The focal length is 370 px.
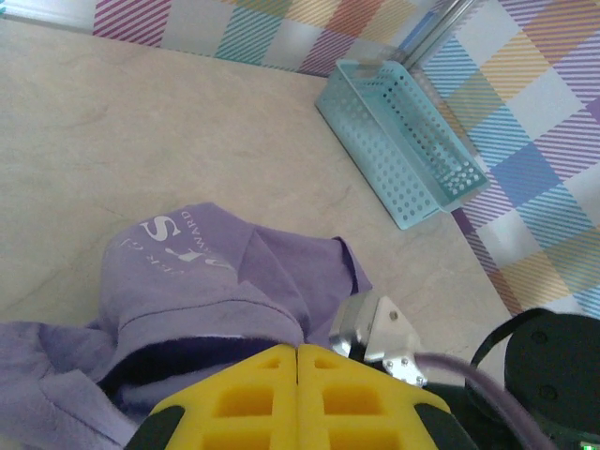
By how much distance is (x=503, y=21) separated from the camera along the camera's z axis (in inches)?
25.96

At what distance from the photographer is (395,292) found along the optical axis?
20.34 inches

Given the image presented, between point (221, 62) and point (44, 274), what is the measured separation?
15.90 inches

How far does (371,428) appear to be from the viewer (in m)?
0.059

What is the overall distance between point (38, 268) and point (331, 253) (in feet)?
1.016

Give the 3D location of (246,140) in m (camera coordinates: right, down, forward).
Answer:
(-0.067, -0.119, 0.509)

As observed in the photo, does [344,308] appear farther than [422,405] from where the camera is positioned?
Yes

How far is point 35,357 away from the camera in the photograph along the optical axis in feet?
0.781

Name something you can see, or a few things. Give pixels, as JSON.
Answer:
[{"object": "purple t-shirt", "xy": [187, 281]}]

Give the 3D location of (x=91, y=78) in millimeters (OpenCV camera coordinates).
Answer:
(-237, -173, 426)

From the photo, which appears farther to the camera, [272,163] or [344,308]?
[272,163]

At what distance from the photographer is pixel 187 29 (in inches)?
20.42

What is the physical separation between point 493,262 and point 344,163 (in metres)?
0.384

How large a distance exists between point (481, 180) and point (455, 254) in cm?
14.5

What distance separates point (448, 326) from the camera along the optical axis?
540mm

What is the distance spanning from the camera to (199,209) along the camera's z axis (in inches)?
14.20

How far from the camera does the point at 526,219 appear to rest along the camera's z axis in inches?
26.56
